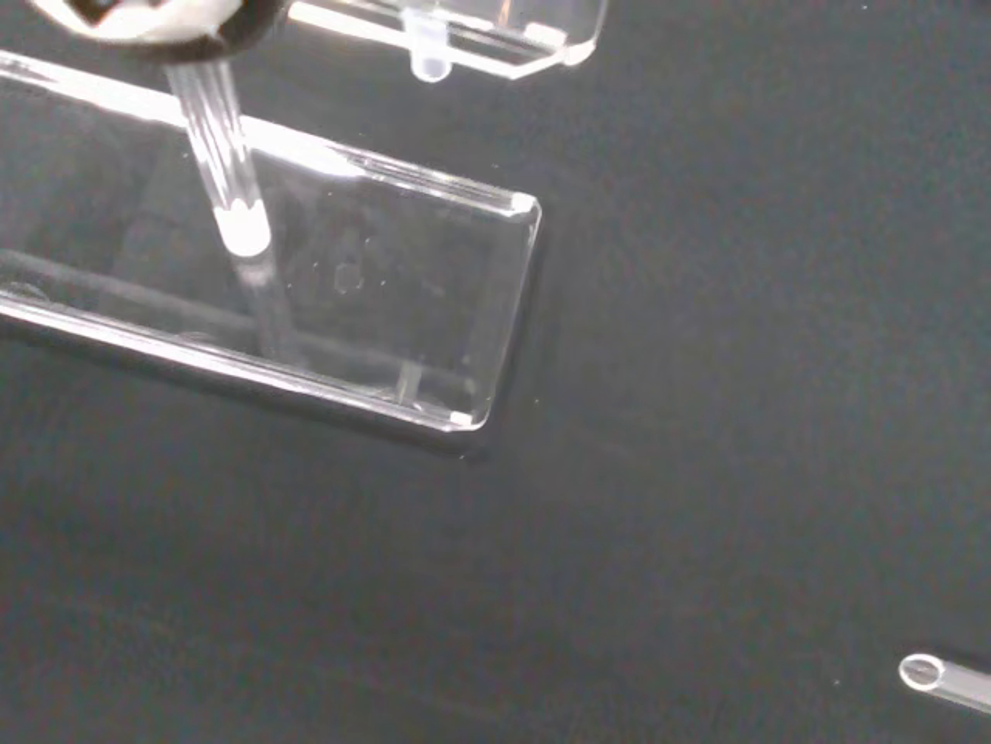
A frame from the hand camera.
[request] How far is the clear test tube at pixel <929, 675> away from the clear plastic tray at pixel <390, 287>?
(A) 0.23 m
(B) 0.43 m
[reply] A
